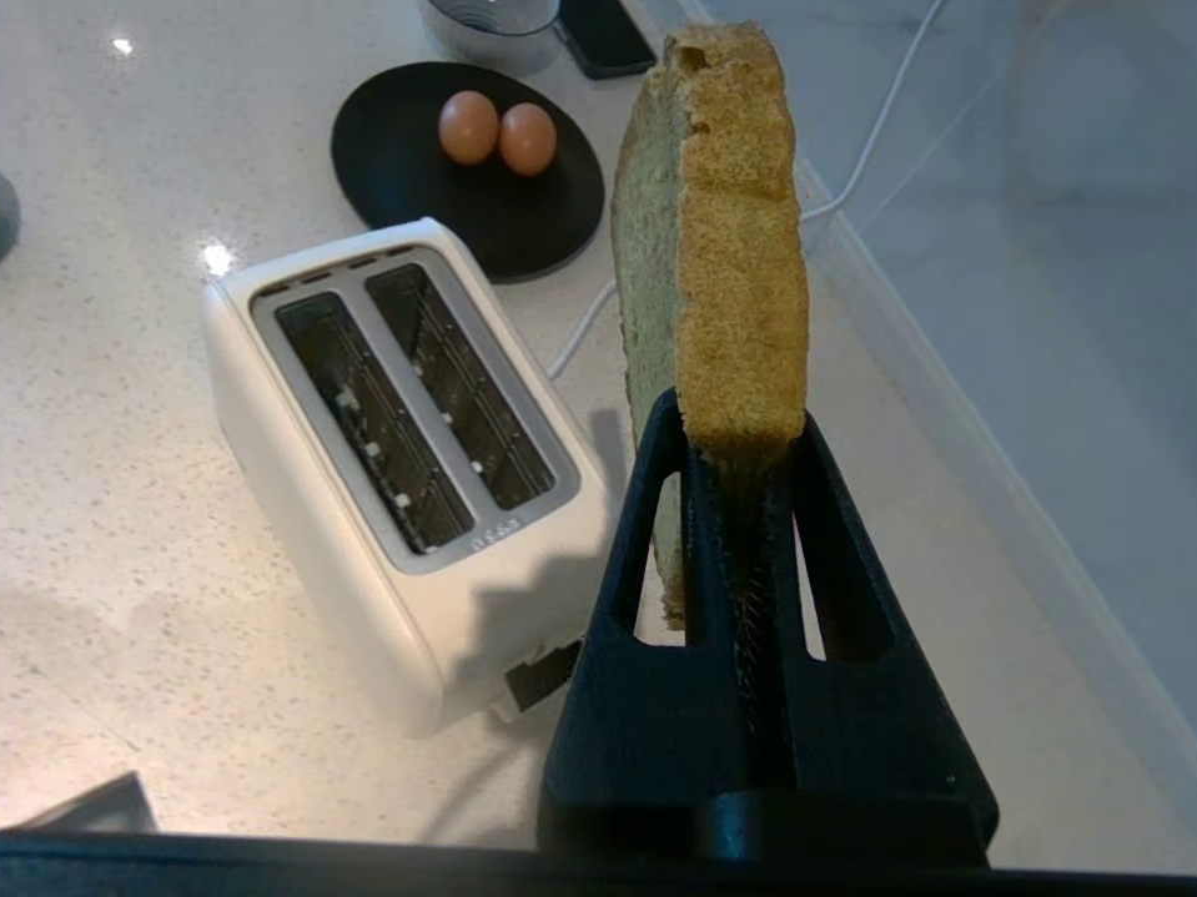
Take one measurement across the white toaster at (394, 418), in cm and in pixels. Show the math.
Real size: about 22.8 cm
Edges: (303, 251), (546, 696)
Size in pixels = sqrt((546 - 303)^2 + (696 - 251)^2) = 507 px
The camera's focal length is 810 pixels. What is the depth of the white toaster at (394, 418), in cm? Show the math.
Distance from the camera = focal length * real size / size in pixels = 810 * 22.8 / 507 = 36.4 cm
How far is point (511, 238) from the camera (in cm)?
60.0
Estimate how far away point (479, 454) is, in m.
0.366
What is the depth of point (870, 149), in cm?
64.1
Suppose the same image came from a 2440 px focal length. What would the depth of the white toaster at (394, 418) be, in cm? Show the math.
Distance from the camera = focal length * real size / size in pixels = 2440 * 22.8 / 507 = 109.7 cm
